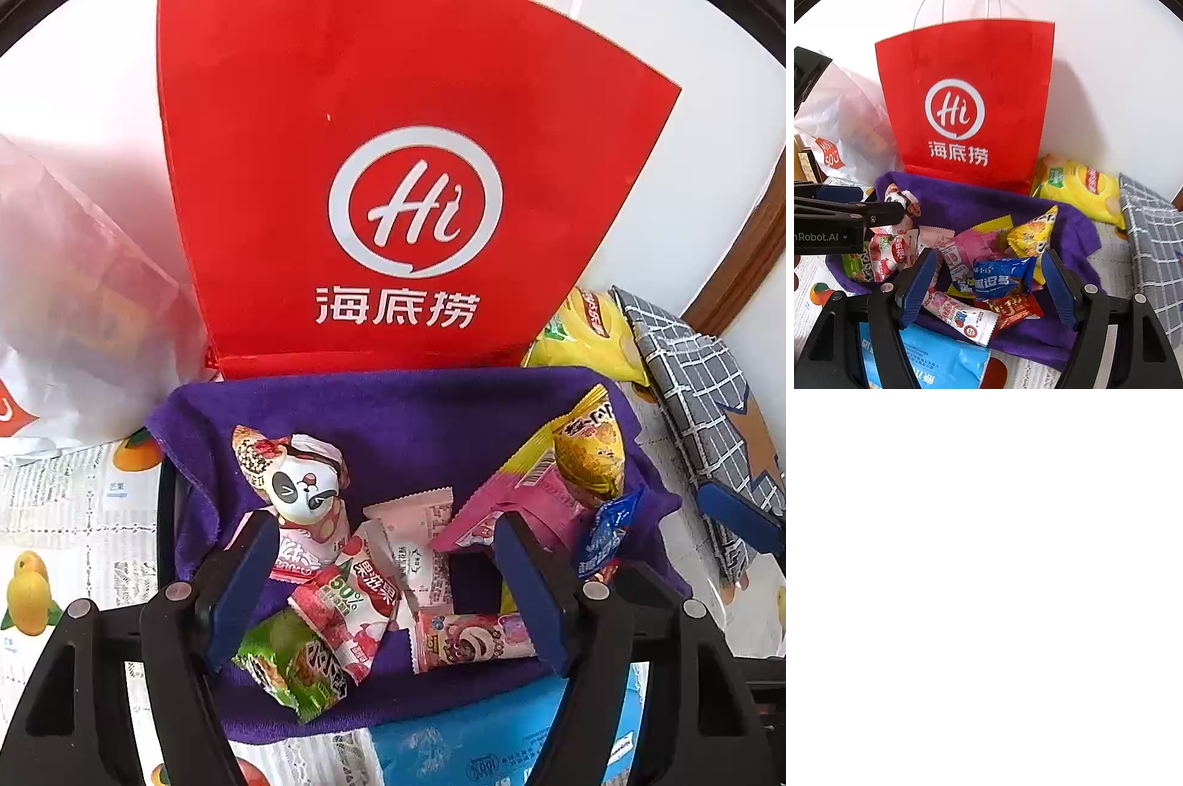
Which of the surface at (953, 297) or the blue packet seen at (1000, 278) is the shorter distance from the camera?

blue packet seen at (1000, 278)

Kindly provide the distance between the blue packet seen at (1000, 278) and the red bag seen at (967, 104). Measure in centimeters. Round it. Number only.

19

Would you say the surface at (978, 205) or the red bag seen at (967, 104) is farther from the camera?

surface at (978, 205)

The surface at (953, 297) to the surface at (1001, 97), how far in centimeters? Round it. Number only.

23

Could you estimate how far the surface at (839, 225) is from the camera in centimeters? Round it. Number only.

7

So how far away from us is the surface at (1132, 248) in this picture in centimeters? Round it. Number only.

20

Work out how far the surface at (1013, 209) is from the camera's viewpoint. Measure in centimeters. Round it. Number only.

28

Estimate depth: the surface at (962, 181). Measure in centimeters. Round it. Number only.

29

